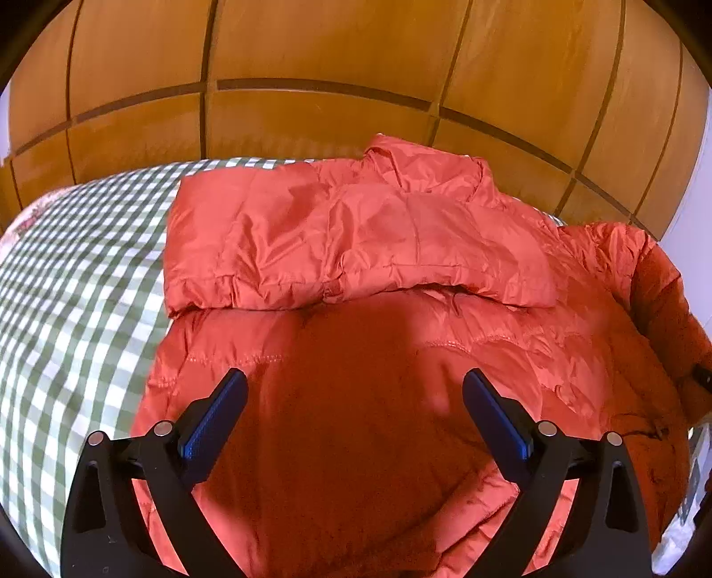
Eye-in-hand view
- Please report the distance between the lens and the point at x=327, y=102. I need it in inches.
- 14.0 in
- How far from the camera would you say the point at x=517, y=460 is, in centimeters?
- 6.1 cm
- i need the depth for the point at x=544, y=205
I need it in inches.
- 19.8 in
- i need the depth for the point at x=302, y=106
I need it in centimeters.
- 35.5 cm
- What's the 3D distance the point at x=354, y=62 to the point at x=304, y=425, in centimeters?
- 46.3 cm
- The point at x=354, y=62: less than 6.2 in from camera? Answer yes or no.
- no
